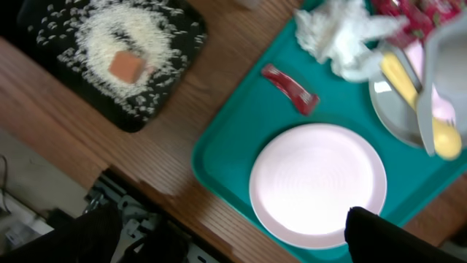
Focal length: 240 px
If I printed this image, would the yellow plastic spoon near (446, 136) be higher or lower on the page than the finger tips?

higher

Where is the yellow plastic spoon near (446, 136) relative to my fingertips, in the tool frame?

10.5 inches to the right, then 2.4 inches down, then 7.6 inches forward

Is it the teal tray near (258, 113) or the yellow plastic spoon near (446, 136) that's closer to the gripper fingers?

the teal tray

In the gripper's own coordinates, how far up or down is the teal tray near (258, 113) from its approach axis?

2.1 inches down

